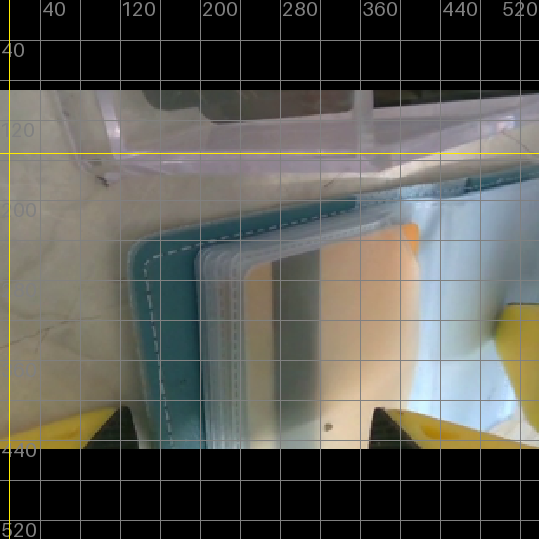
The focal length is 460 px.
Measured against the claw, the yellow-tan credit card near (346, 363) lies right.
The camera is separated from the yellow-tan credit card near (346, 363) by 4.2 in.
